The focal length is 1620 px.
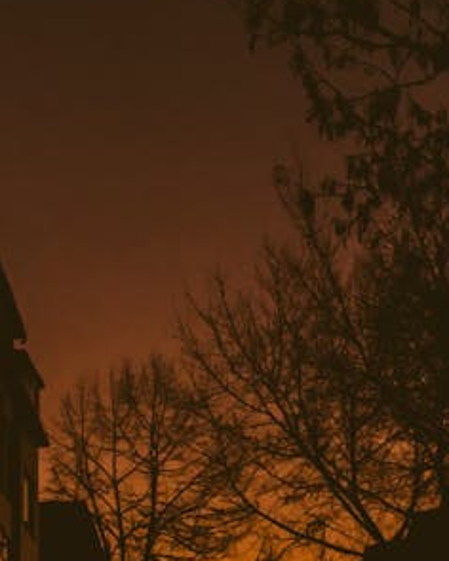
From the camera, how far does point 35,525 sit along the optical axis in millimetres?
49056

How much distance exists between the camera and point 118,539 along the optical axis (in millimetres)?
43078

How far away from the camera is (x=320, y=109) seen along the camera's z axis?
1172cm

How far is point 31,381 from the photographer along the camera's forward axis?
49061 millimetres

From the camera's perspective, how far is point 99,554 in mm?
62261

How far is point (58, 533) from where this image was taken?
197 ft

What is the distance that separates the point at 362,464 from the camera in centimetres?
2793

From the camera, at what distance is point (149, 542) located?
42634mm

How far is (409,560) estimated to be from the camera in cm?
3245
